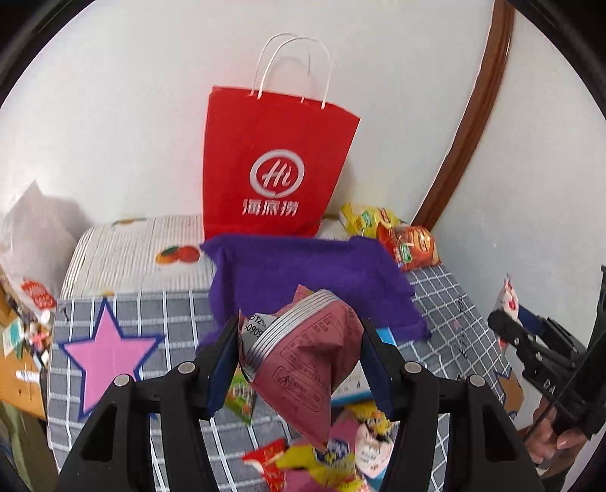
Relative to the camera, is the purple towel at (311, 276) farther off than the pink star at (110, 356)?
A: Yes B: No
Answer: A: Yes
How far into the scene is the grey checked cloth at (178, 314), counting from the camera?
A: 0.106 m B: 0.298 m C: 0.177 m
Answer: B: 0.298 m
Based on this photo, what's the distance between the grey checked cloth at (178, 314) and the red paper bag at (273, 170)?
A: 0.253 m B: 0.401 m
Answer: A: 0.253 m
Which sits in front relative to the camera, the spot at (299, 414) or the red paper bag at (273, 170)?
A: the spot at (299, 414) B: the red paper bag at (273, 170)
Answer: A: the spot at (299, 414)
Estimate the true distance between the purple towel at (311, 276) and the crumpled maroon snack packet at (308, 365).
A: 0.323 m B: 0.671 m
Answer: A: 0.323 m
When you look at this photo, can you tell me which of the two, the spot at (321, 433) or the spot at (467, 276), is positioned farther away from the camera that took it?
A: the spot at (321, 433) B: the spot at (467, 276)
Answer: B: the spot at (467, 276)
